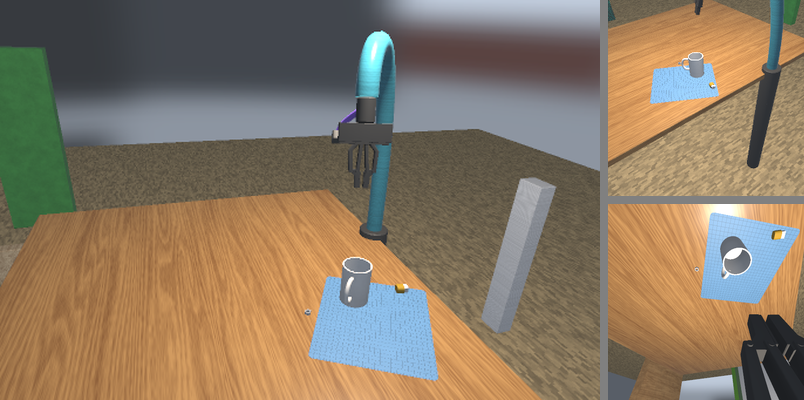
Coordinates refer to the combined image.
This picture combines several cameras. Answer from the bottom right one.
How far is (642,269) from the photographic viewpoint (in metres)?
0.397

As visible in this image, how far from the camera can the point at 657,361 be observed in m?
0.969

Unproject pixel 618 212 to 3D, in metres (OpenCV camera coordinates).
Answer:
(-0.215, -0.222, 0.288)

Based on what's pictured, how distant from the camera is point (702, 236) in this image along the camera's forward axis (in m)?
0.315

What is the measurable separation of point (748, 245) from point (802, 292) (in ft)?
5.513

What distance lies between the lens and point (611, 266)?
1.294 ft

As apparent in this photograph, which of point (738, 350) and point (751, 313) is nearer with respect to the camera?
point (751, 313)

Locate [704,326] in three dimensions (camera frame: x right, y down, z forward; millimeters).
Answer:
(-6, 132, 623)

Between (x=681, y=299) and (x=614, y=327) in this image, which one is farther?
(x=614, y=327)

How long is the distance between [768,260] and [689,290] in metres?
0.299

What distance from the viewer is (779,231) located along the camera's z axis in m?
0.283

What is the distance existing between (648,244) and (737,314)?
446 mm

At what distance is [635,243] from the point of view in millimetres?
338

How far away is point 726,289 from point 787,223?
10.40 inches

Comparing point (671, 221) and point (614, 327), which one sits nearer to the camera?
point (671, 221)

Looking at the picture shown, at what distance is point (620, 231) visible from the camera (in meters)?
0.318

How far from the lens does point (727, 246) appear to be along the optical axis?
27.0 centimetres
